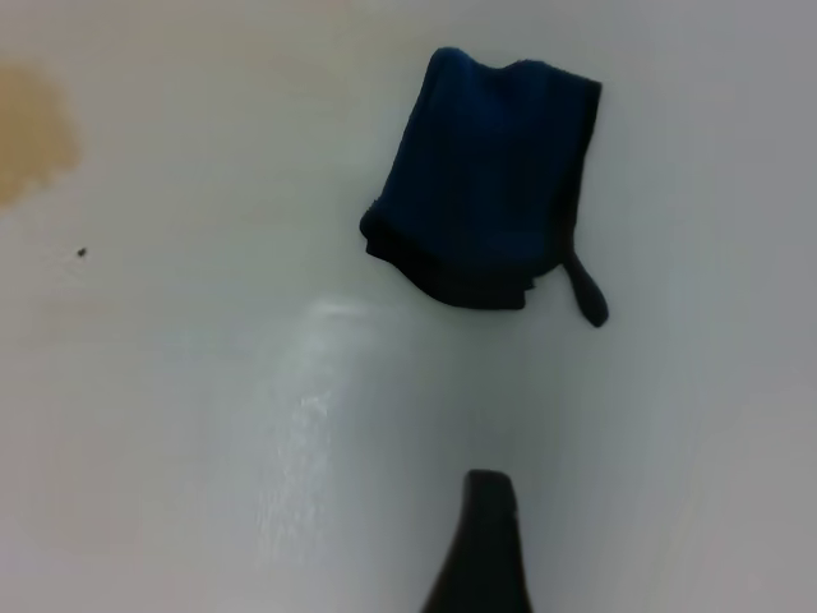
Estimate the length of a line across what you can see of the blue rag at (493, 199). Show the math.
Real size ≈ 13.3 cm
Opposite edges: (478, 308), (513, 63)
Apparent size = √((513 - 478)² + (308 - 63)²) = 247 px
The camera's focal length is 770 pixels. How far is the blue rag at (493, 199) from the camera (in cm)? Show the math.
Depth = focal length · real size / apparent size = 770 · 13.3 / 247 = 41.5 cm
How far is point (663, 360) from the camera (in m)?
0.410
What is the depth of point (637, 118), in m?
0.424
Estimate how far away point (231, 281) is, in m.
0.394
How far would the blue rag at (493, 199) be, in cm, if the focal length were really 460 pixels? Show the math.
Depth = focal length · real size / apparent size = 460 · 13.3 / 247 = 24.8 cm
